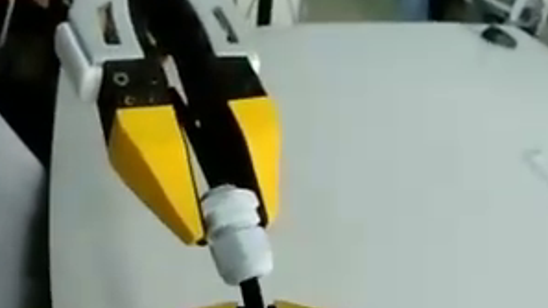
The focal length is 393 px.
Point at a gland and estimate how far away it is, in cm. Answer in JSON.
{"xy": [235, 229], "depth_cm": 12.0}
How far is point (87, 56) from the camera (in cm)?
13.5
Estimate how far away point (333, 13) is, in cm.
295.8
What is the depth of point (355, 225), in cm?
33.9
